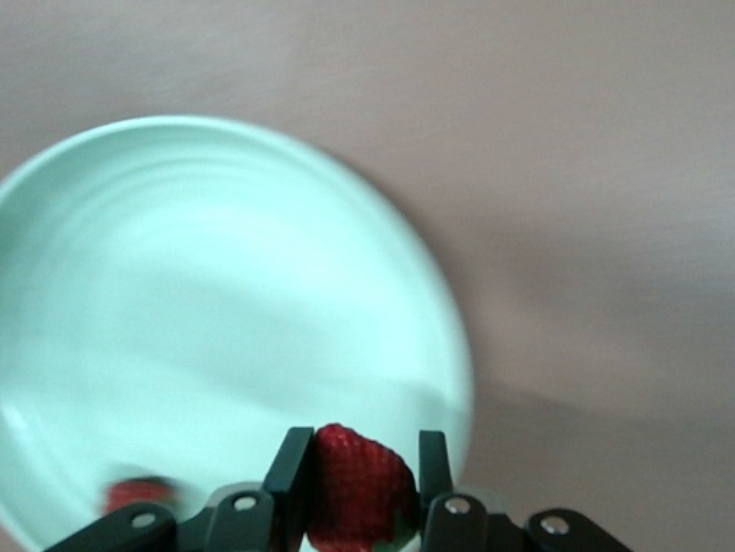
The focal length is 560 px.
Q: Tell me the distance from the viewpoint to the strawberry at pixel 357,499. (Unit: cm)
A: The strawberry at pixel 357,499 sits about 14 cm away.
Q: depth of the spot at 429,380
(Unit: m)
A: That's 0.21 m.
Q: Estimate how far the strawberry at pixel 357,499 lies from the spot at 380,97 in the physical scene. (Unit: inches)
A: Estimated: 5 in.
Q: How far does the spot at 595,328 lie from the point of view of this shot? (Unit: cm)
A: 21 cm.
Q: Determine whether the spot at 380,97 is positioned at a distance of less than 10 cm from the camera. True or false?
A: False.
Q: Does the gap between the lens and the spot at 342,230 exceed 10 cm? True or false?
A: True.
